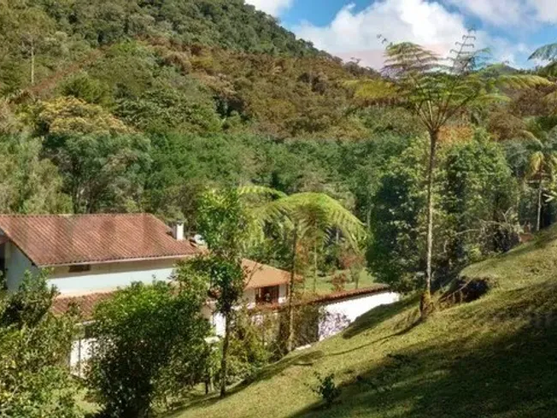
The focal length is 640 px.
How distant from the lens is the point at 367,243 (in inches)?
742

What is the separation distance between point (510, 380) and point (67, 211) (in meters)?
25.9

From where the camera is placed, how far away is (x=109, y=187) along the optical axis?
105 ft

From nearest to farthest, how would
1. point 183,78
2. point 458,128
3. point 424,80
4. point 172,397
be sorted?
point 424,80 < point 172,397 < point 458,128 < point 183,78

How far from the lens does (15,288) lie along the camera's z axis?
66.0ft

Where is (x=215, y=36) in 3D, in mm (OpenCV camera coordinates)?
(-6353, -17526, 65222)

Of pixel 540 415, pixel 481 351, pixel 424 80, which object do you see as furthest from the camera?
pixel 424 80

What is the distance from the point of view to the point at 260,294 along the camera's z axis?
2328 centimetres

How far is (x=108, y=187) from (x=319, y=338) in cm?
1789

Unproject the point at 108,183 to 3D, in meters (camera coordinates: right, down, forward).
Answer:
(-8.37, -1.26, 31.88)

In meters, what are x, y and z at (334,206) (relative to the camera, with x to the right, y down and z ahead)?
(1.01, -0.05, 11.51)

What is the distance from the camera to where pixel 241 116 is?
160 ft

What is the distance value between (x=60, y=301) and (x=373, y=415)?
49.3 ft

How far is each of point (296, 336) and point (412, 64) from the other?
9111mm

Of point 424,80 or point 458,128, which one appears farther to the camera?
point 458,128

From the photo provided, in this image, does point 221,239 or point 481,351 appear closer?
point 481,351

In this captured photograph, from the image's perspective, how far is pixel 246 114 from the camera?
48907mm

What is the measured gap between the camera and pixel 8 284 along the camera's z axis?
2060 cm

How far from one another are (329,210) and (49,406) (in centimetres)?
610

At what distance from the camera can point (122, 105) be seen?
38.4 meters

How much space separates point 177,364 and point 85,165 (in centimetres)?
2294

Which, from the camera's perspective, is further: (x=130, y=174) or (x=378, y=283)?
(x=130, y=174)

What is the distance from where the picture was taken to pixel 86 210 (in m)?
31.4
